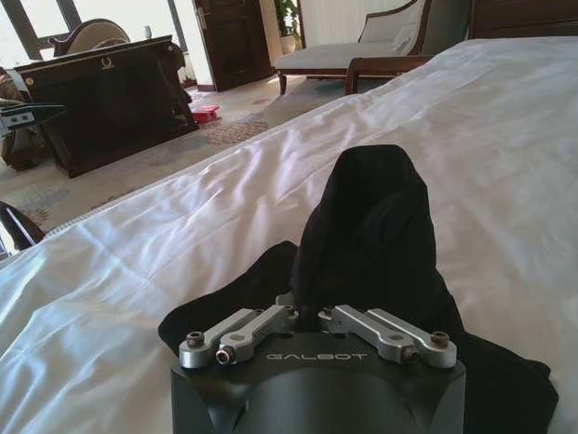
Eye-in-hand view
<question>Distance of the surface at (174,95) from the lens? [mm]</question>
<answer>It's about 3411 mm away.</answer>
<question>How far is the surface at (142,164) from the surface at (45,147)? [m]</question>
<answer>Looks like 1.185 m.</answer>
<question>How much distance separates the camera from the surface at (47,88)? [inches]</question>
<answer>Estimated at 100.0 in.</answer>
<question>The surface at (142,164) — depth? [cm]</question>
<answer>About 280.4 cm from the camera.</answer>
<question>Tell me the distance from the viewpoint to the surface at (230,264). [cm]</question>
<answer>The surface at (230,264) sits about 43.2 cm away.</answer>
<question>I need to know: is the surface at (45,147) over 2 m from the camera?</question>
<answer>Yes.</answer>
